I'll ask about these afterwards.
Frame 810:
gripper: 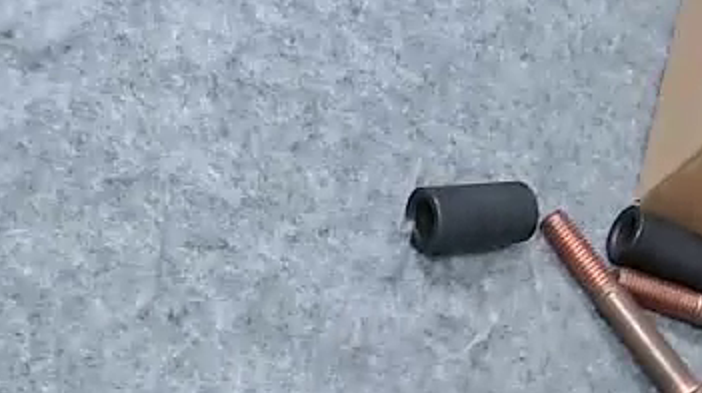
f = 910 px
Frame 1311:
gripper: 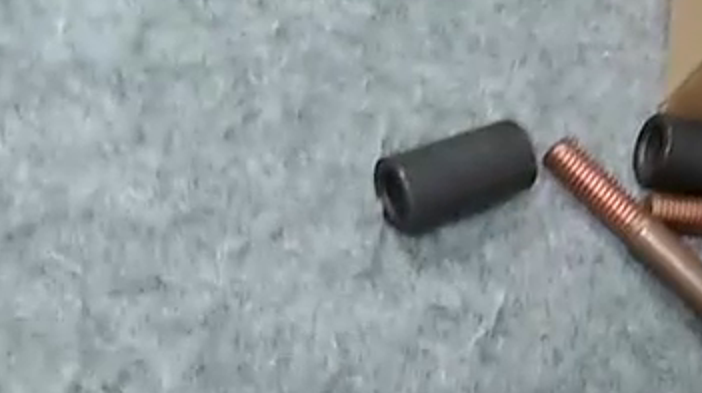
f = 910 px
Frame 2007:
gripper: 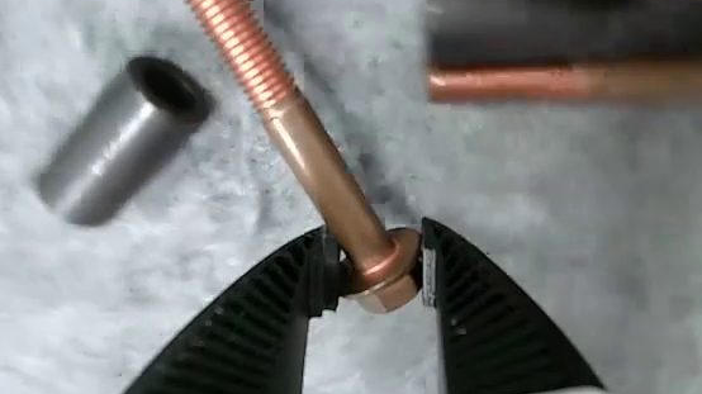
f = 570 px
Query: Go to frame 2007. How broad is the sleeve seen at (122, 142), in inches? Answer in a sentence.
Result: To grasp the sleeve seen at (122, 142), the gripper must open about 0.8in.
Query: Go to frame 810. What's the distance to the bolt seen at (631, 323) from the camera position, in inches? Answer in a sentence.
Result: The photo places the bolt seen at (631, 323) at a depth of 10.5in.
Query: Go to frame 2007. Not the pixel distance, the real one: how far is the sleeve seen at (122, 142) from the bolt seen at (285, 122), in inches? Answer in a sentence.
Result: The vector from the sleeve seen at (122, 142) to the bolt seen at (285, 122) has a length of 1.6in.
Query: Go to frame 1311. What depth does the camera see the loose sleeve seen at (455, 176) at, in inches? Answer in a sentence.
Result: The loose sleeve seen at (455, 176) appears at a camera distance of 8.3in.
